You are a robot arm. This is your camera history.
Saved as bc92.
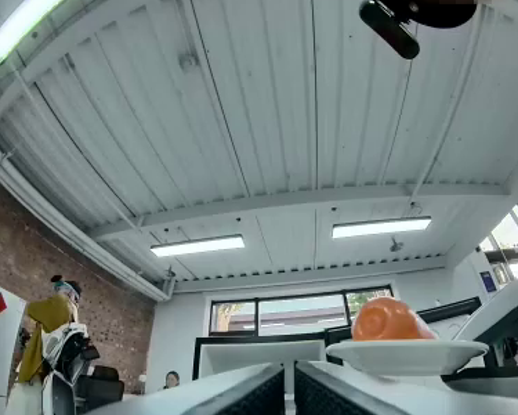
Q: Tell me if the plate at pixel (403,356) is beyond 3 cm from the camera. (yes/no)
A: Yes
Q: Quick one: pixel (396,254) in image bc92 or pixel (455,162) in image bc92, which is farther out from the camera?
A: Pixel (396,254) in image bc92
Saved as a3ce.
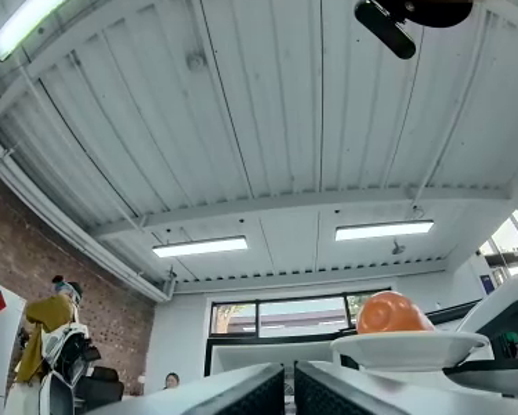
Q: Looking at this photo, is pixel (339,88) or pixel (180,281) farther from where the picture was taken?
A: Pixel (180,281)
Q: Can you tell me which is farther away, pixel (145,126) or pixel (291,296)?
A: Pixel (291,296)
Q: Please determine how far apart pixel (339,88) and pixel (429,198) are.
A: 154 cm
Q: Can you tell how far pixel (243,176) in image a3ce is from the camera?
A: 213 cm
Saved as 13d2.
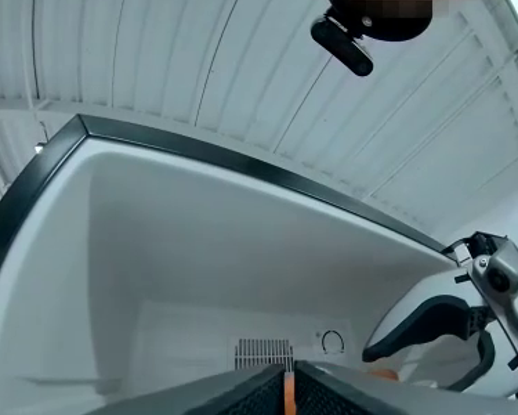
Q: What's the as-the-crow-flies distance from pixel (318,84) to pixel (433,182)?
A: 185 cm
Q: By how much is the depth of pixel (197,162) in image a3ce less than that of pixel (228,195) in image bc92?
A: 31 cm
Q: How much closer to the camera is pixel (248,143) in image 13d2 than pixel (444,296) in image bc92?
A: 82 cm
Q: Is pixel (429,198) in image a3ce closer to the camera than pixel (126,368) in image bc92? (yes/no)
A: Yes
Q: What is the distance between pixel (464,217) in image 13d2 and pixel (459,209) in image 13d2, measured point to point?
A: 37 cm
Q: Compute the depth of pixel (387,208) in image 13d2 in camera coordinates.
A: 242 cm
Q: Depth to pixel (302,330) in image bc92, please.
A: 307 cm
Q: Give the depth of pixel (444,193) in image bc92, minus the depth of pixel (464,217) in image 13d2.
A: -61 cm
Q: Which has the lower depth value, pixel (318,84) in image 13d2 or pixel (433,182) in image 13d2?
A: Pixel (318,84) in image 13d2
